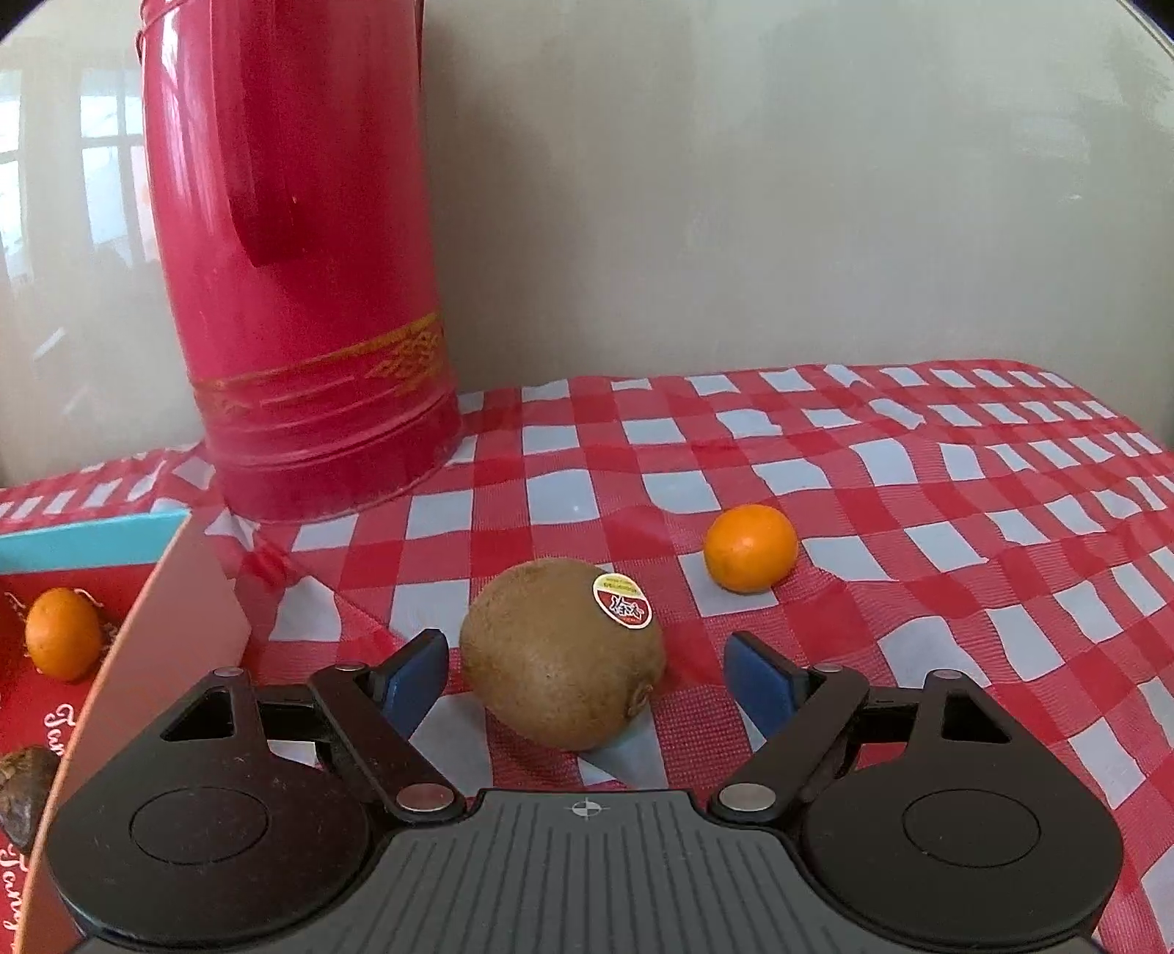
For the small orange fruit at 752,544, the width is 4 centimetres.
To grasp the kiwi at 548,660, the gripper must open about 6 centimetres.
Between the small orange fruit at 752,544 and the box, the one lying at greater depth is the small orange fruit.
